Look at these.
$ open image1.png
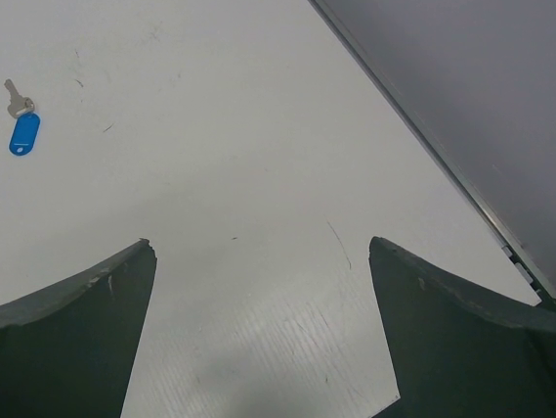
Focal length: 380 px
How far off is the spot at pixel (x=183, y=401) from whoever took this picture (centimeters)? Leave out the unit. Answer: 29.2
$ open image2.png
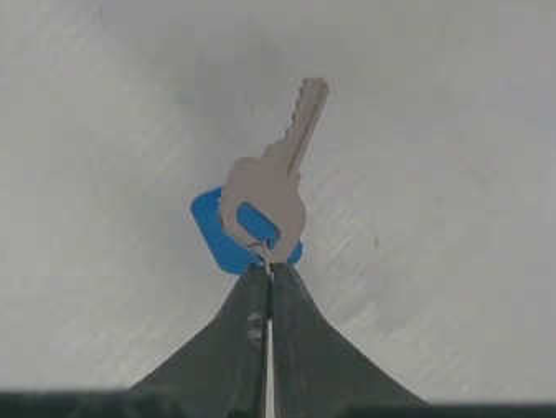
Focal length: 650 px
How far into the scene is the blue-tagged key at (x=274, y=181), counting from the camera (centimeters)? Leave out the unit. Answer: 14.8
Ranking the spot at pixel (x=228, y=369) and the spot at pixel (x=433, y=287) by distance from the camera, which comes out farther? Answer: spot at pixel (x=433, y=287)
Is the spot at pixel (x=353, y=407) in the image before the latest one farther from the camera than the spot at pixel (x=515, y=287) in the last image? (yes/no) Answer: Yes
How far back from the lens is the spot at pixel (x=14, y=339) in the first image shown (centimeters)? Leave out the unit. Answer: 6.5
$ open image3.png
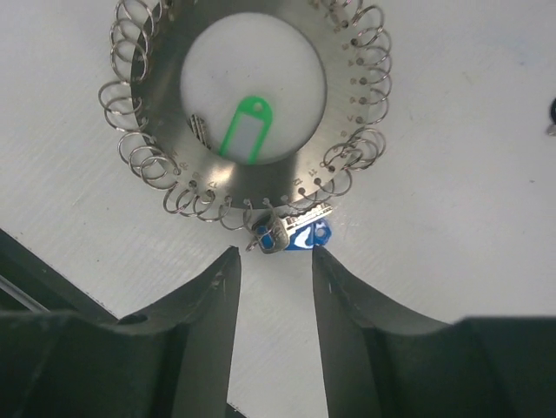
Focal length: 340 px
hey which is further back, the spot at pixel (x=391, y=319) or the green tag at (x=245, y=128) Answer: green tag at (x=245, y=128)
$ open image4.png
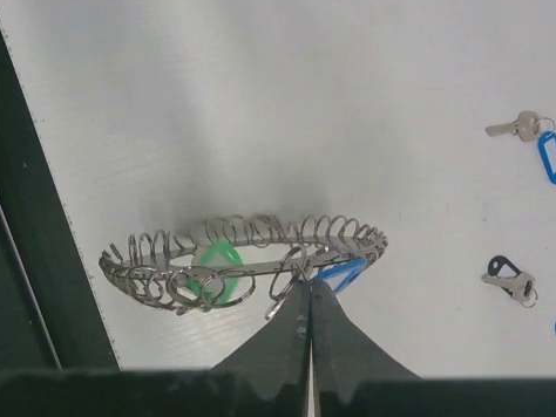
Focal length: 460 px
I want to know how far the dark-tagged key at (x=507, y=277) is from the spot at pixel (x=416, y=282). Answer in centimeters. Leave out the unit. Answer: 8.6
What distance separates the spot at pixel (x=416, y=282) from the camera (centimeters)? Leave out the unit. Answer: 35.5
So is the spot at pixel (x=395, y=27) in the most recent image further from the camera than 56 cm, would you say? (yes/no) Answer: No
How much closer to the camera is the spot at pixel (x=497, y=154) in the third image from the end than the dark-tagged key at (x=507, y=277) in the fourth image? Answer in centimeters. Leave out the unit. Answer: 14.0
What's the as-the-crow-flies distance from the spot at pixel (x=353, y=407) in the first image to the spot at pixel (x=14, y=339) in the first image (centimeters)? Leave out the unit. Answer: 29.1
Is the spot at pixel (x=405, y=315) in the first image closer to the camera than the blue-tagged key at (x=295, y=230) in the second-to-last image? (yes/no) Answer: Yes
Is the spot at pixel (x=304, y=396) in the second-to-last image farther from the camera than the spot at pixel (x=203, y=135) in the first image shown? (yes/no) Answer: No
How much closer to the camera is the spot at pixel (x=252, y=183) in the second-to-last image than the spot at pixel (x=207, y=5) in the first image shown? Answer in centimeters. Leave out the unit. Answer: 24.3
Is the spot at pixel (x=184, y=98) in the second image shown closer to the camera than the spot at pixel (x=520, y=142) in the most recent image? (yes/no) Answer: Yes
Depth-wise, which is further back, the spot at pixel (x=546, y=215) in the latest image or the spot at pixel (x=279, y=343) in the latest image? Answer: spot at pixel (x=546, y=215) in the latest image
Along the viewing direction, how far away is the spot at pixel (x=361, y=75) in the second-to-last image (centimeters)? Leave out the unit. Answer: 20.5
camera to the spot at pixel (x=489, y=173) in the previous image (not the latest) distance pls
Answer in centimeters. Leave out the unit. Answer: 22.5
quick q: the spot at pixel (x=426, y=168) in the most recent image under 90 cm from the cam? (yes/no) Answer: Yes
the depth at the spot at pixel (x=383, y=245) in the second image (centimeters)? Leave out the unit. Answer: 23.3
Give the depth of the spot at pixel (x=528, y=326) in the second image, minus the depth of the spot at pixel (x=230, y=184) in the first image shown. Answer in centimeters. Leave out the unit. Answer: -12.5
